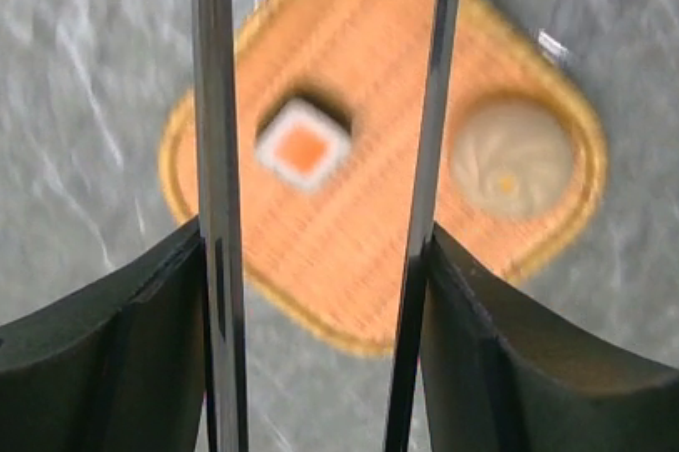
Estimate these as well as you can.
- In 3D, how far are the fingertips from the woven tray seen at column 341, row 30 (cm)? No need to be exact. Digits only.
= 19
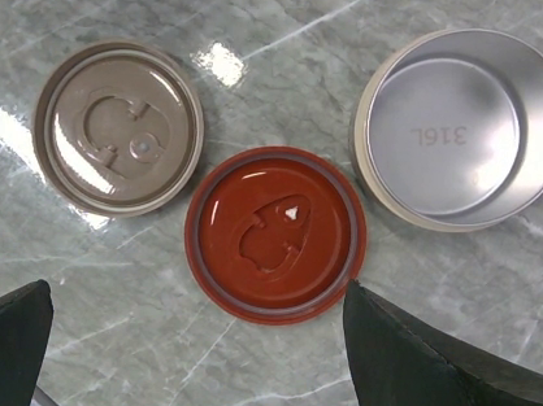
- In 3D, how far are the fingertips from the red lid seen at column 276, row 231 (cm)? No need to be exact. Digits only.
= 20
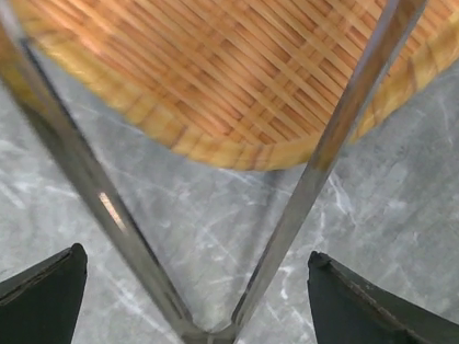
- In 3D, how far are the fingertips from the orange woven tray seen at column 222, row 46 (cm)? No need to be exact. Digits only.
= 8
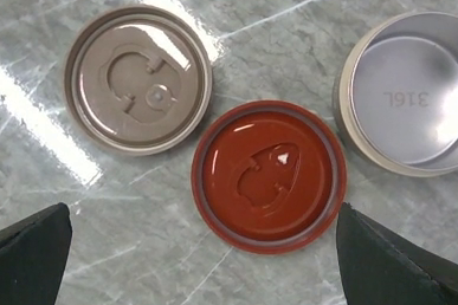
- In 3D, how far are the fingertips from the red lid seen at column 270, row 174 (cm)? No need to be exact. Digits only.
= 22
